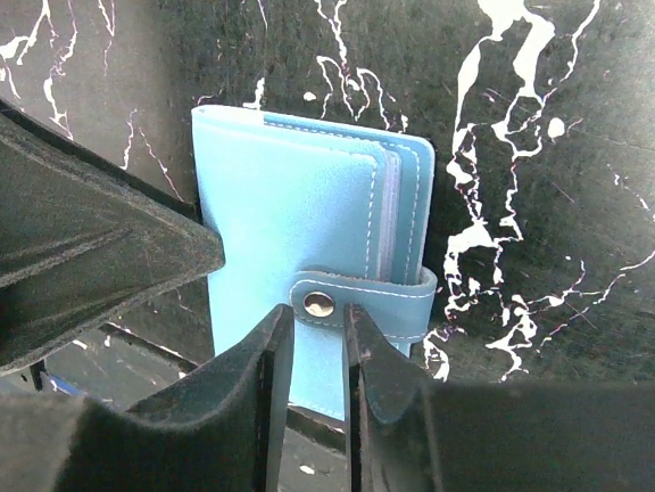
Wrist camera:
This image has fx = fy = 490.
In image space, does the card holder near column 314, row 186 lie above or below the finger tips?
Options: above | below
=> above
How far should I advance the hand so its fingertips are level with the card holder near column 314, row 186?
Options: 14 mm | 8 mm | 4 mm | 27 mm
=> 27 mm
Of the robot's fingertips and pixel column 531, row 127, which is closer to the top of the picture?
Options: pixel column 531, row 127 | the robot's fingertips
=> pixel column 531, row 127
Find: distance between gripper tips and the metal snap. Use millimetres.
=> 10 mm
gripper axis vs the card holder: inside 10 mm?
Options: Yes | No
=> No
